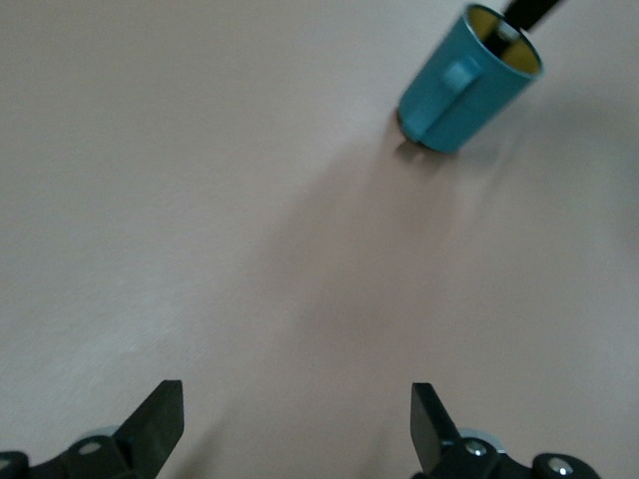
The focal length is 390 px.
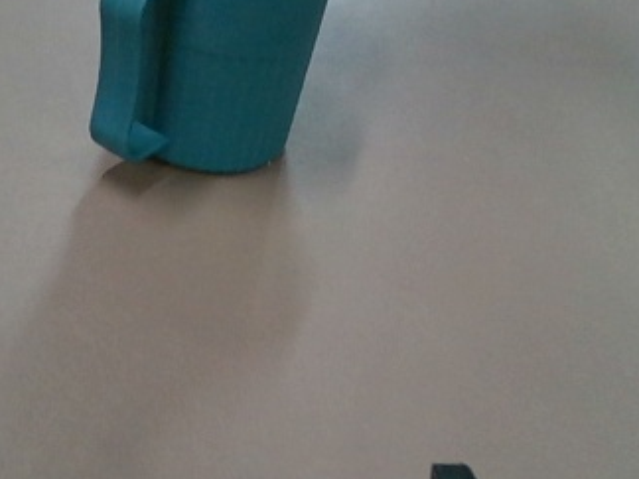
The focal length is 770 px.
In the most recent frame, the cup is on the left.
